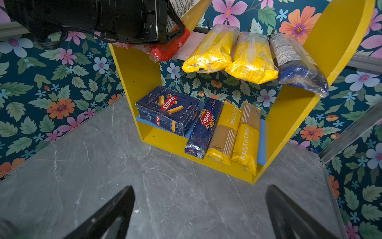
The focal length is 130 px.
For the fingers to line up with the wide Barilla box at column 167, row 109, the hand should shift 109 millimetres left.
The narrow Barilla box at column 203, row 128 sits 353 millimetres from the gripper's fingertips.
The axial distance from the jaws to the wide Barilla box at column 167, row 109 is 368 millimetres.
